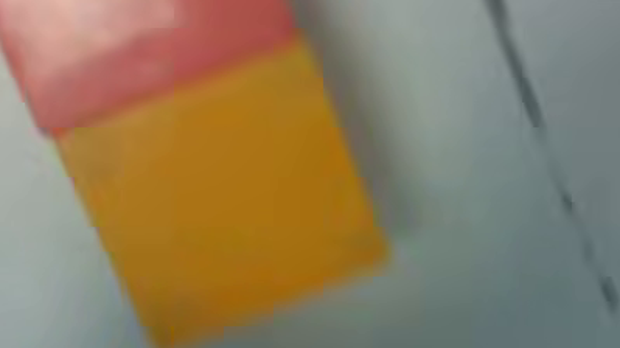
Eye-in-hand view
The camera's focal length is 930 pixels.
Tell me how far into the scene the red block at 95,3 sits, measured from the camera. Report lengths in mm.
around 125 mm
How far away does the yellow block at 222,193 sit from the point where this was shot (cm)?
around 13.3 cm
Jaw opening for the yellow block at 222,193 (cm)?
around 3.7 cm
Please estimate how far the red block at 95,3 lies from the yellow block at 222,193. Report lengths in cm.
around 3.1 cm
